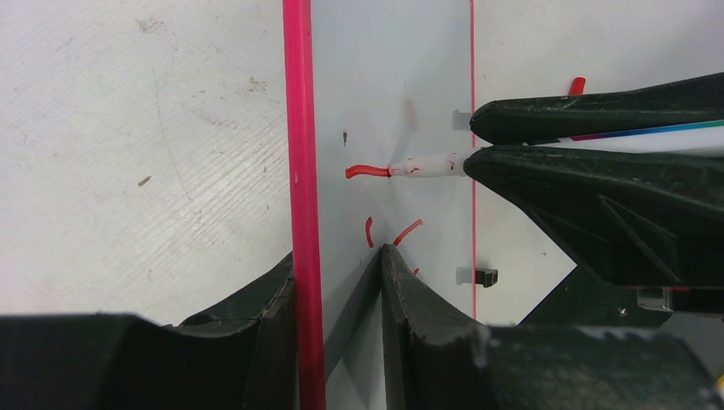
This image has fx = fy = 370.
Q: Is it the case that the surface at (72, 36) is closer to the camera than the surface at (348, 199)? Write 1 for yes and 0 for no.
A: 0
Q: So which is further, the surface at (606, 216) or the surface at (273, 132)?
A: surface at (273, 132)
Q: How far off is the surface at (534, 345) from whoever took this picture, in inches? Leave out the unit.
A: 1.3
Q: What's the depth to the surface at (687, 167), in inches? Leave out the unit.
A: 3.7
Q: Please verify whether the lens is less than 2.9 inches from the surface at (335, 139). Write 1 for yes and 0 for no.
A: 0
